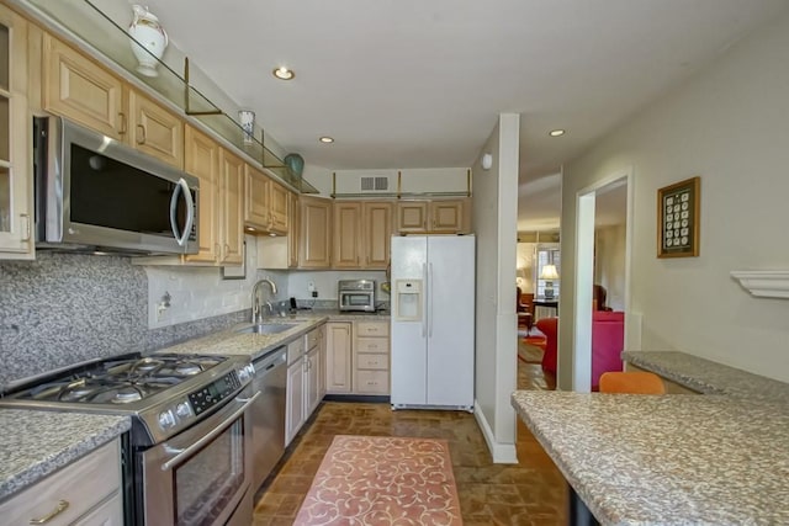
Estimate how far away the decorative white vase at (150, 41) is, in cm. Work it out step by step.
Edge pixels: (138, 4), (155, 77)
Real size ≈ 32.6 cm
Apparent size = √((155 - 138)² + (77 - 4)²) = 75 px
Focal length ≈ 350 px
Distance from the camera = focal length × real size / apparent size = 350 × 32.6 / 75 = 152.1 cm
